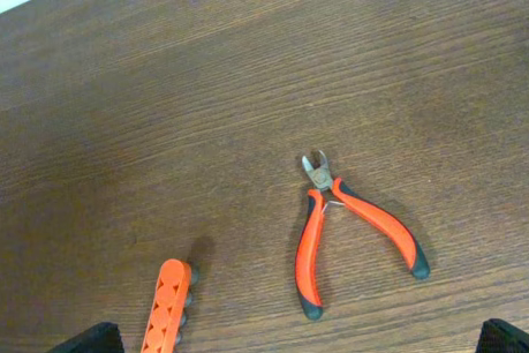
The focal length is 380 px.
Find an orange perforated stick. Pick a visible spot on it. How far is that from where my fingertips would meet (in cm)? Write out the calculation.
Where the fingertips would meet: at (299, 341), depth ≈ 9.5 cm
Orange perforated stick: at (175, 275), depth ≈ 25.2 cm
Ahead = object depth − fingertip depth = 25.2 − 9.5 = 15.7 cm
Right of the fingertips ≈ -8.5 cm
Down from the fingertips ≈ 1.1 cm
Total distance = √(ahead² + right² + down²) = √(15.7² + (-8.5)² + 1.1²) = 17.9 cm
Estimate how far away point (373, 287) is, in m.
0.232
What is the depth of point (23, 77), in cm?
40.2
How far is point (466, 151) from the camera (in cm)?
23.6
